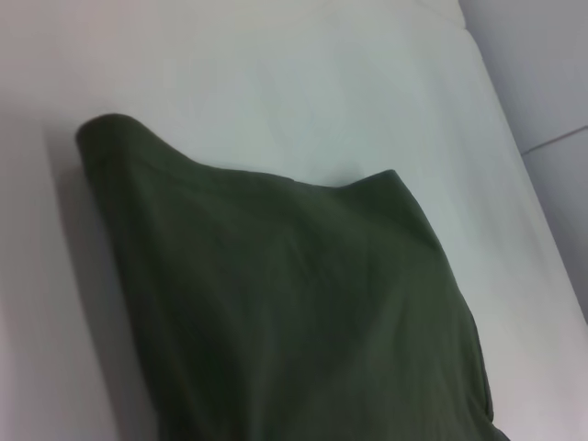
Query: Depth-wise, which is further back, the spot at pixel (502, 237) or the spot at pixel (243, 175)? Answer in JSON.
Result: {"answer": "spot at pixel (502, 237)"}
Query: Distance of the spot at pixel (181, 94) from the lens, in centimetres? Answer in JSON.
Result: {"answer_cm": 30.4}
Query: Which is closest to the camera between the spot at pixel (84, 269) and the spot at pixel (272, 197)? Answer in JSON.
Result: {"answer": "spot at pixel (84, 269)"}
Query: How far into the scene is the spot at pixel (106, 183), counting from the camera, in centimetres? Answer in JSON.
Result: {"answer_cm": 22.6}
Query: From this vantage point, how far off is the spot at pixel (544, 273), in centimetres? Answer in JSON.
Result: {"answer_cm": 68.3}
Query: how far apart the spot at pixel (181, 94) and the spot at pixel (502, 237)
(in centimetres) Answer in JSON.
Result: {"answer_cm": 43.4}
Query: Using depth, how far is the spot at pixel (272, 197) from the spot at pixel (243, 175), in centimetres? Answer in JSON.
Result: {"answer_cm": 2.0}
